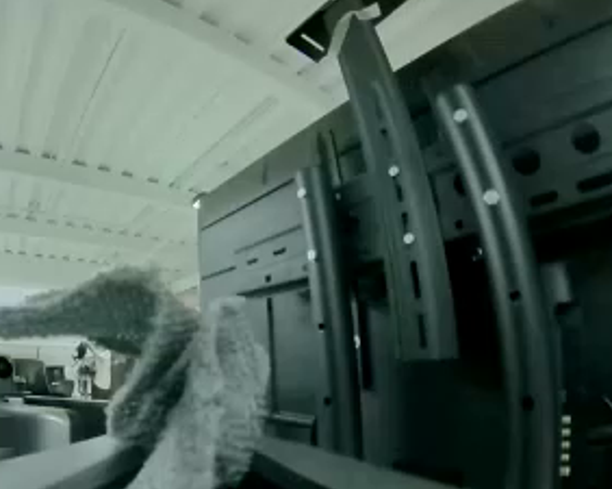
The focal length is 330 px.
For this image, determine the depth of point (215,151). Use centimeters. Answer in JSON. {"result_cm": 271.6}
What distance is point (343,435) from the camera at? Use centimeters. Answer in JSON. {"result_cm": 38.3}
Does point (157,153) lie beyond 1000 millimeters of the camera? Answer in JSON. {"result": true}
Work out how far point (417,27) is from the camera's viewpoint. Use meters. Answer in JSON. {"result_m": 1.827}
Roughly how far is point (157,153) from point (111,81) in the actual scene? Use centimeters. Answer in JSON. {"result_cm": 90.3}
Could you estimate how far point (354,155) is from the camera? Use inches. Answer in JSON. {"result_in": 23.7}
